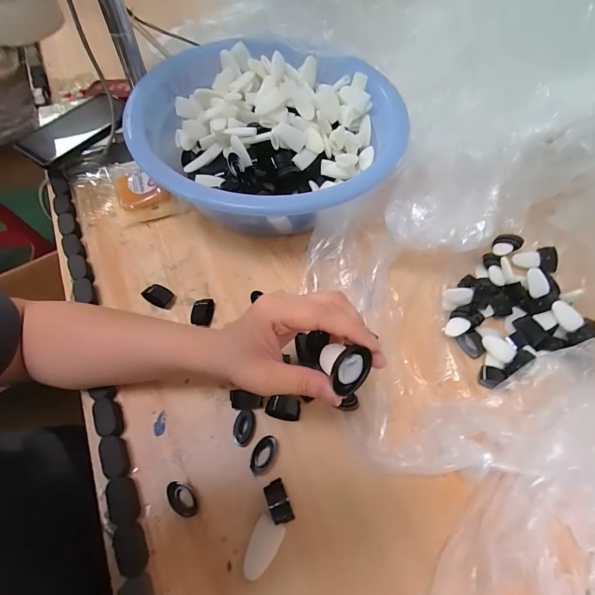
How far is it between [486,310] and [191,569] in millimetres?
391

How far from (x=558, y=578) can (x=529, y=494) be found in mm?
66

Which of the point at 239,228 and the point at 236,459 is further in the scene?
the point at 239,228

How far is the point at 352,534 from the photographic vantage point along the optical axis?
0.298 meters

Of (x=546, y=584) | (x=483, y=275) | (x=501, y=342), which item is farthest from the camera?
(x=483, y=275)

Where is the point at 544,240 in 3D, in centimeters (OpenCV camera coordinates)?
(32.7, -7.5, 45.1)

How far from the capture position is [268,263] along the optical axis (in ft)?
1.461

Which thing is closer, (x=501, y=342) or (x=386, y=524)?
(x=386, y=524)

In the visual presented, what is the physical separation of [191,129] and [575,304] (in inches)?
21.53

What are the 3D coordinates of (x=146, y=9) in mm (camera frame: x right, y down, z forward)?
(-293, -560, 660)

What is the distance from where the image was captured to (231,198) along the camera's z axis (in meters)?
0.342

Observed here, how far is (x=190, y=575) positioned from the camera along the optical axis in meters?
0.279

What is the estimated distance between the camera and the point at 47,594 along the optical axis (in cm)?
33.7

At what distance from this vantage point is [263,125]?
1.630 ft

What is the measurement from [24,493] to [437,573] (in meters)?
0.418

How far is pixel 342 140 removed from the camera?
47.4 centimetres

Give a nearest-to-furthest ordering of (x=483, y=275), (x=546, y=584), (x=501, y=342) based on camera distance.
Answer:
(x=546, y=584), (x=501, y=342), (x=483, y=275)

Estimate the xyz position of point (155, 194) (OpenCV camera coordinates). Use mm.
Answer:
(-186, -135, 445)

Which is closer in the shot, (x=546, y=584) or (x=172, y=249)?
(x=546, y=584)

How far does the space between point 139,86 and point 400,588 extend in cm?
63.4

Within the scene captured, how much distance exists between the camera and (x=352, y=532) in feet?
0.982

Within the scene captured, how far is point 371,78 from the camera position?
483mm

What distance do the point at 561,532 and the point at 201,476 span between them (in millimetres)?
321
